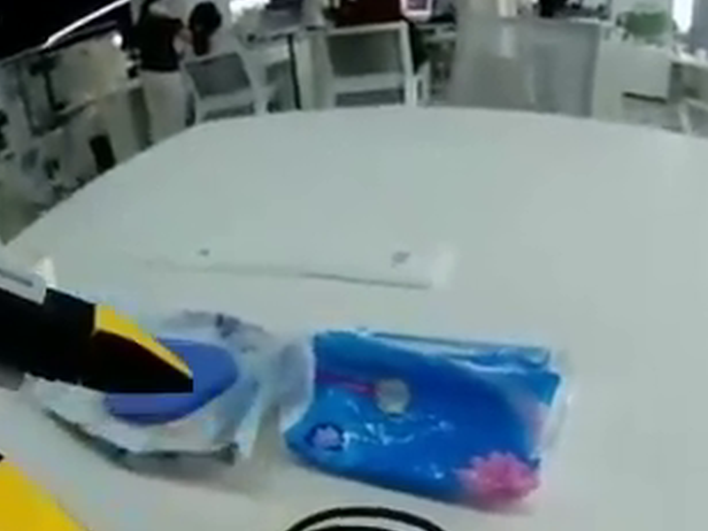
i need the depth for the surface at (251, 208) From the viewpoint of this photo, the surface at (251, 208) is 553 mm away.
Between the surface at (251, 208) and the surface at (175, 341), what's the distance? From the surface at (251, 208) to the surface at (175, 341) it is 248 mm.
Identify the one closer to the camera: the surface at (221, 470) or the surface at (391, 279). Depth-wise, of the surface at (221, 470) and the surface at (391, 279), the nearer is the surface at (221, 470).
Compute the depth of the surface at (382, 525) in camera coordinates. In camera coordinates, the surface at (382, 525) has a depth of 197 mm.
